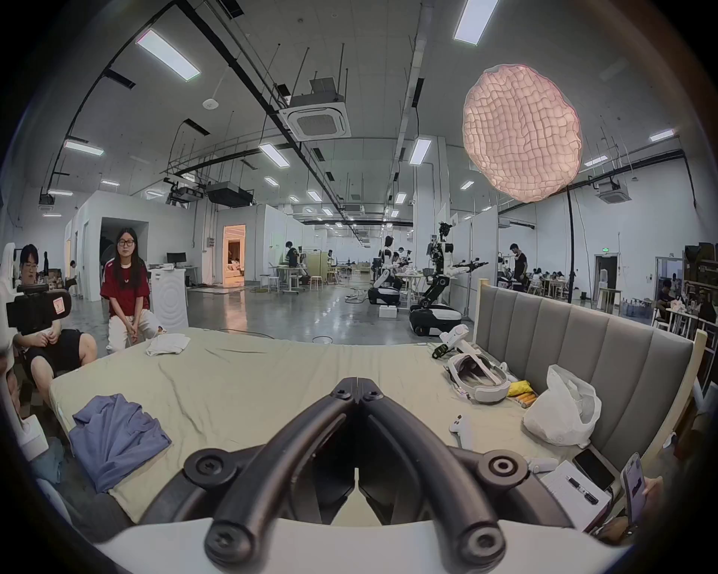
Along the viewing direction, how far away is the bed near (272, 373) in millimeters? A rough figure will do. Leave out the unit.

771

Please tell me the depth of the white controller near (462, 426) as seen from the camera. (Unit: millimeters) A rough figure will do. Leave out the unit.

451

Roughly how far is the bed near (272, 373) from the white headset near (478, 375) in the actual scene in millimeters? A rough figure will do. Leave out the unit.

841

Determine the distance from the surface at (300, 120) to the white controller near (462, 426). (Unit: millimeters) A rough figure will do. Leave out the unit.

3928

